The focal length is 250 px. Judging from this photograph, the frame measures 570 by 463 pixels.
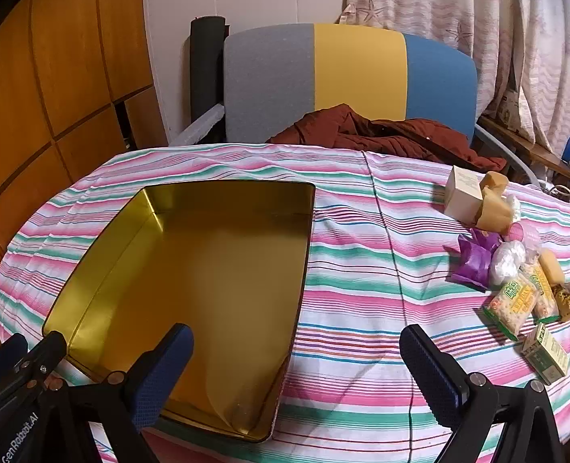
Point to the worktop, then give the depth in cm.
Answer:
(378, 305), 22.2 cm

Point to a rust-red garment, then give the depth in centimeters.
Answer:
(386, 132), 58.3 centimeters

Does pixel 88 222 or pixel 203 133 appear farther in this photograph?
pixel 203 133

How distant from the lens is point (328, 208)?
33.3 cm

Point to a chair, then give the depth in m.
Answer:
(350, 79), 0.816 m

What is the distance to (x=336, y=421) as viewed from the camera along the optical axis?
0.144 meters

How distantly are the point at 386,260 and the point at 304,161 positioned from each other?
0.259 metres

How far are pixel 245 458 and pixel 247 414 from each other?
39 millimetres

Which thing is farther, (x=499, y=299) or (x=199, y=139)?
(x=199, y=139)

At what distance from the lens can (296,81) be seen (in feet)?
2.791

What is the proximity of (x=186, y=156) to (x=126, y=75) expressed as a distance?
0.876 metres

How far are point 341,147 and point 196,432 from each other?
1.988 ft

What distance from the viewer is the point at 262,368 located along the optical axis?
0.188m

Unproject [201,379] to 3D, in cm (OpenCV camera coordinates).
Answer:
(-7.6, 12.9, 18.2)

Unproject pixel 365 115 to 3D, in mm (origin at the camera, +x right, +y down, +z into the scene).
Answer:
(316, -474, 883)

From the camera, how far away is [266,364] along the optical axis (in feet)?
0.625

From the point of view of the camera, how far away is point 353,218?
1.024ft

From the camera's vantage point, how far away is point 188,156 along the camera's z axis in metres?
0.501

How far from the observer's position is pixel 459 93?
75.7cm
